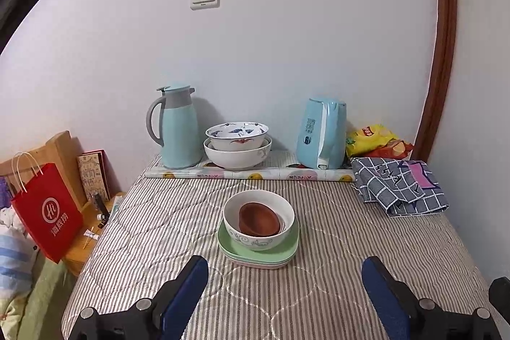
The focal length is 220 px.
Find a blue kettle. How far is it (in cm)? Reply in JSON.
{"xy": [322, 133], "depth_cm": 56.4}
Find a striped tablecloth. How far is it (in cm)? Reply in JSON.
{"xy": [289, 327], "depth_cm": 29.1}
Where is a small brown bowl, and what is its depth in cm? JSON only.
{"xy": [259, 219], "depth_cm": 38.6}
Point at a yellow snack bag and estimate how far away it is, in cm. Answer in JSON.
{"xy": [375, 141], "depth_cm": 63.8}
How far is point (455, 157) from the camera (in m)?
0.588
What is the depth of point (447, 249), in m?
0.425
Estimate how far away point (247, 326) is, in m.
0.288
